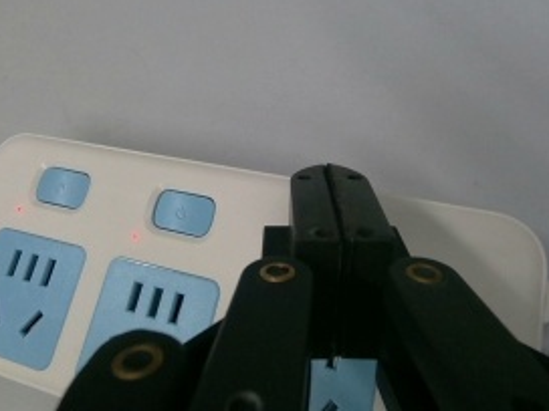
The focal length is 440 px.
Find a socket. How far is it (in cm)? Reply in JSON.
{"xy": [21, 301], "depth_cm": 12.5}
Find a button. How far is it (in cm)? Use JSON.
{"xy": [184, 214], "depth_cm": 12.1}
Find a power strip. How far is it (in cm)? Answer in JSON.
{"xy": [110, 240], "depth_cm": 12.4}
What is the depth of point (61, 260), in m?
0.126
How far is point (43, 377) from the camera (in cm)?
11.6
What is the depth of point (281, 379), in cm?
4.9
